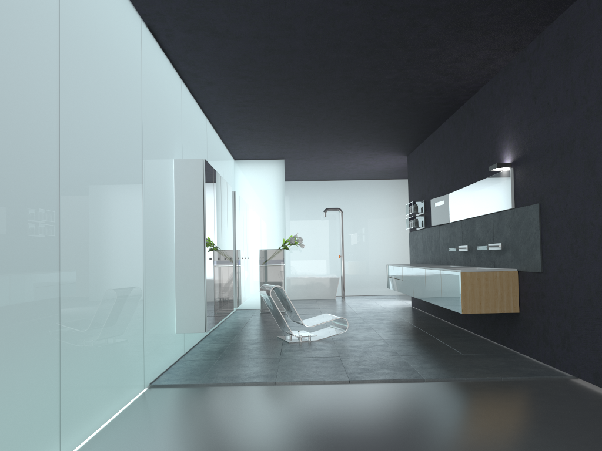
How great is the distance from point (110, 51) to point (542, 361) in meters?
5.60

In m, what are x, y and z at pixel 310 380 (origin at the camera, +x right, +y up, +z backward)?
(0.10, -1.50, -5.45)

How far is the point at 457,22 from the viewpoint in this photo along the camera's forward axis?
5623mm

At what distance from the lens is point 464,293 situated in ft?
21.8

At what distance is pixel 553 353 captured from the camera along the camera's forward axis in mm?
5792

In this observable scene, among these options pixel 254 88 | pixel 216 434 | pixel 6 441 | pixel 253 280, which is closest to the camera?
pixel 6 441

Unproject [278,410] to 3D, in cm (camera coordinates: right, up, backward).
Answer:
(-19, -149, -447)

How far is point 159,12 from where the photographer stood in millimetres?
5250

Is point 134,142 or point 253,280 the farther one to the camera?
point 253,280

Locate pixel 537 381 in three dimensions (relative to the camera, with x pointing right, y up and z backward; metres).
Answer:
(2.40, -1.47, -5.29)

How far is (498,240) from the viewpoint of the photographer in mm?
7273

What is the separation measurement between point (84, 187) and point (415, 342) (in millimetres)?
5378

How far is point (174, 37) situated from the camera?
230 inches

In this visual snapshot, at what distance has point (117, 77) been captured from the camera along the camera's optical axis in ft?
15.1

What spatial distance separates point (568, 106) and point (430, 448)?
12.6 feet

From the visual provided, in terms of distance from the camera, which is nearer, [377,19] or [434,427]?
[434,427]

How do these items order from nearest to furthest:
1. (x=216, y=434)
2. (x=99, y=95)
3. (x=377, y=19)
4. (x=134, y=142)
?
(x=216, y=434)
(x=99, y=95)
(x=134, y=142)
(x=377, y=19)

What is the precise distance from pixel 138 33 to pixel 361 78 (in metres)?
3.24

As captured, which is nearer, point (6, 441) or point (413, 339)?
point (6, 441)

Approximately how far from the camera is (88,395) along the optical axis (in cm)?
384

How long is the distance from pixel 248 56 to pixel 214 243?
2.54 metres

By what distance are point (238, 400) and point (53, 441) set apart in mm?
1811

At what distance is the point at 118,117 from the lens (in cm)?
461
